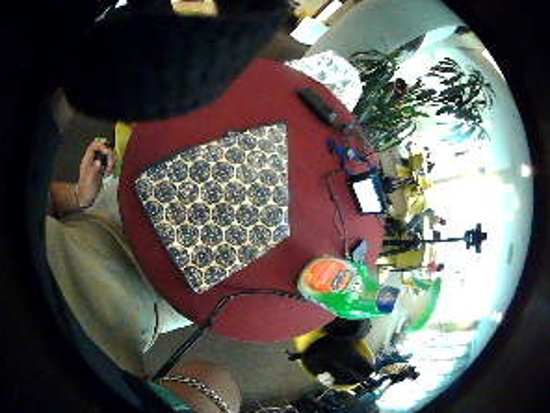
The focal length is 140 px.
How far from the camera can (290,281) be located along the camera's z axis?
0.30 meters

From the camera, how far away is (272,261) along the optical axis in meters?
0.28

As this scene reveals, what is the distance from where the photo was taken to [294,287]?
0.988 feet

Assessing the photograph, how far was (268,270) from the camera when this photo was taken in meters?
0.28

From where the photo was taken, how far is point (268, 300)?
270 millimetres
